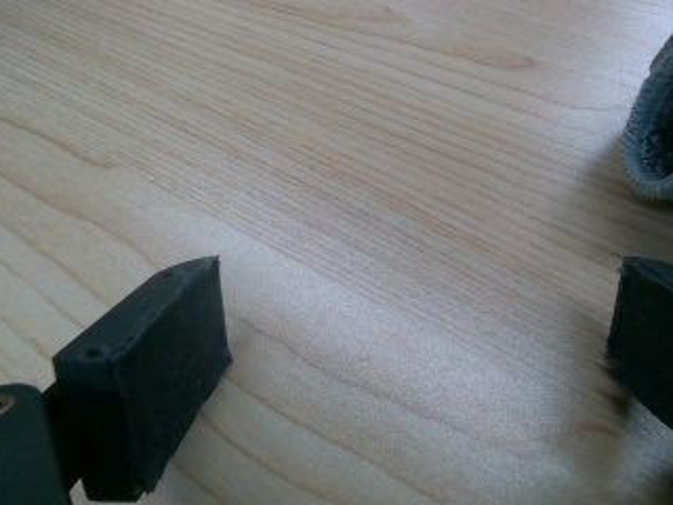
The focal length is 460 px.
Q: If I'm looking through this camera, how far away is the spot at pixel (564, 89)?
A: 13.1 centimeters, roughly.
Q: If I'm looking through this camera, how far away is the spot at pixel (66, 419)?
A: 6.3 centimeters, roughly.
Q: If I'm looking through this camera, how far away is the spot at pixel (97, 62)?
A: 15.1 centimeters, roughly.
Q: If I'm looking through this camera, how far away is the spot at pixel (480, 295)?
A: 10.3 centimeters, roughly.
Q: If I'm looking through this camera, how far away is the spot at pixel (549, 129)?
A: 12.4 centimeters, roughly.
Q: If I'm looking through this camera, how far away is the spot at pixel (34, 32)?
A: 16.1 centimeters, roughly.
